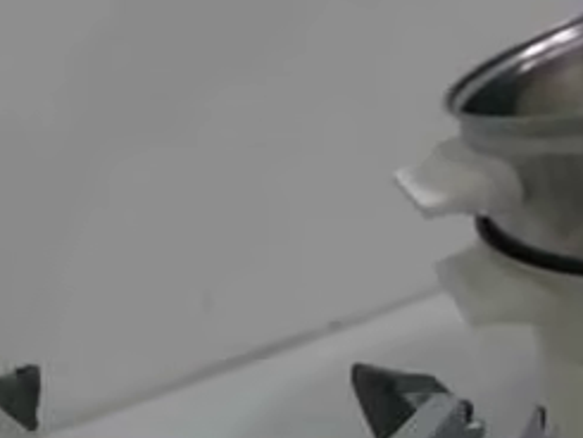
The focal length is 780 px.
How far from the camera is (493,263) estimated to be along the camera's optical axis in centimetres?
41.6

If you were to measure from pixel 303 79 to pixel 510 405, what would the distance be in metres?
0.315

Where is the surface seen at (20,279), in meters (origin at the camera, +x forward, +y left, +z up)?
(0.703, 0.254, -0.057)

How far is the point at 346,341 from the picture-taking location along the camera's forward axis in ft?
2.359

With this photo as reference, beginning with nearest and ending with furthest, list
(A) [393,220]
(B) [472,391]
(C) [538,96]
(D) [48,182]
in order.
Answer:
(C) [538,96] → (B) [472,391] → (D) [48,182] → (A) [393,220]

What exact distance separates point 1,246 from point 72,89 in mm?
161

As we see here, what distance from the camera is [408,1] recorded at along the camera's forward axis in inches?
27.36

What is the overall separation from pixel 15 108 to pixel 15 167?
2.13 inches

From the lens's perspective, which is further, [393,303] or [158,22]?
[393,303]

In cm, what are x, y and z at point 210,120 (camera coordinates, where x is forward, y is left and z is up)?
(69.4, 7.4, 8.8)

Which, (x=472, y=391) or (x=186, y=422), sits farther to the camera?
(x=186, y=422)

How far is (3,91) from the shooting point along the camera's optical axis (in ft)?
2.173

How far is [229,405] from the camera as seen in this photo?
0.674 meters

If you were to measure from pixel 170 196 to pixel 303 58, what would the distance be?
0.170m

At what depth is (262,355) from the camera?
74.6 centimetres

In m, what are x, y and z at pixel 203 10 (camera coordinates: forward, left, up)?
(0.672, 0.078, 0.181)

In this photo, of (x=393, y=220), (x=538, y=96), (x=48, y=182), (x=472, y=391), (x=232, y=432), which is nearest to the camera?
(x=538, y=96)

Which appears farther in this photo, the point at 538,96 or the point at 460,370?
the point at 460,370

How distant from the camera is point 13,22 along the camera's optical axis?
651 mm

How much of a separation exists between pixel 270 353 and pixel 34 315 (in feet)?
0.739

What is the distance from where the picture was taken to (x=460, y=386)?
1.951 feet

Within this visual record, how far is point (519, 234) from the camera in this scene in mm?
392

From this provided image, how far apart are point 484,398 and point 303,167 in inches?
10.00
